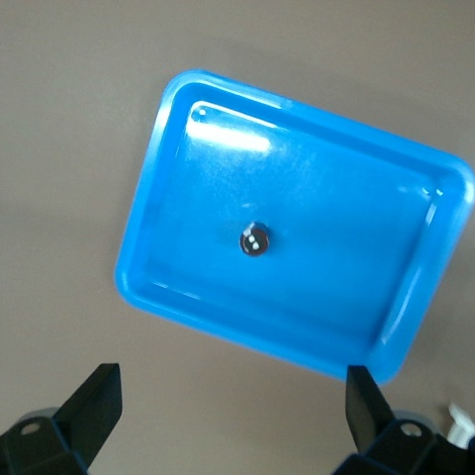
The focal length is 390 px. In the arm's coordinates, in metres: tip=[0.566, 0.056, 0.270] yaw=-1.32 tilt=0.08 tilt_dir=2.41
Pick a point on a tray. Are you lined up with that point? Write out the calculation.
Tray: at (186, 298)
Where the gripper would land: (265, 263)
Gap right in the image: about -0.093 m
Gap up in the image: about -0.039 m
Image right, in the arm's axes = (cos(yaw), sin(yaw)) = (cos(-1.32), sin(-1.32)) = (0.248, -0.969)
Image up, in the arm's axes = (-sin(yaw), cos(yaw)) = (0.969, 0.248)
Move = gap right * image right + gap up * image up = -0.093 * (0.248, -0.969) + (-0.039) * (0.969, 0.248) = (-0.061, 0.080) m
Target = tip + move = (0.566, 0.056) + (-0.061, 0.080) = (0.505, 0.136) m
Length of the move = sqrt((-0.061)^2 + 0.080^2) = 0.101 m
Lined up (within 0.02 m)? 0.101 >= 0.02, so no
